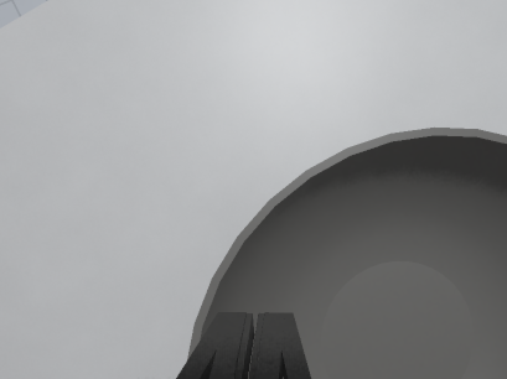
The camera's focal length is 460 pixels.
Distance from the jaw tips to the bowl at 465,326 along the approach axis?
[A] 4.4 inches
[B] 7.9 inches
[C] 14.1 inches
[A] 4.4 inches
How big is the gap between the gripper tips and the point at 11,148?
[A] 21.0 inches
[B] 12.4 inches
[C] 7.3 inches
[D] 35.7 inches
[C] 7.3 inches
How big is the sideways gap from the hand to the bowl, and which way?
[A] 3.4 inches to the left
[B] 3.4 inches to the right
[B] 3.4 inches to the right
